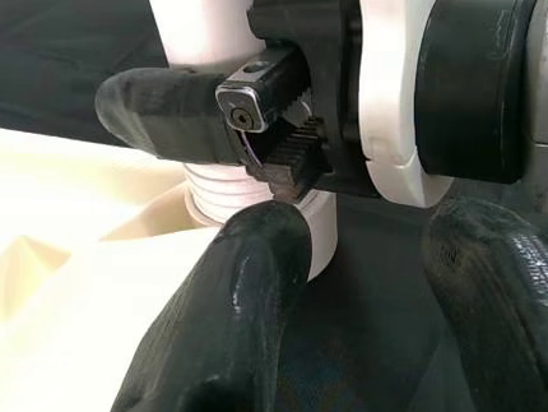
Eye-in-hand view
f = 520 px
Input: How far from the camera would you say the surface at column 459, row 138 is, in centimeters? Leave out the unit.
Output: 10.6
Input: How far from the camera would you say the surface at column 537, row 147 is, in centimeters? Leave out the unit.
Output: 10.1
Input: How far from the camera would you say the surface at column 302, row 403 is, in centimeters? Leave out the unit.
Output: 18.6
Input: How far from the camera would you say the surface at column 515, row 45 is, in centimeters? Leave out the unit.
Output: 9.5
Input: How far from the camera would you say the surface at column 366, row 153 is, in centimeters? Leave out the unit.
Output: 11.3
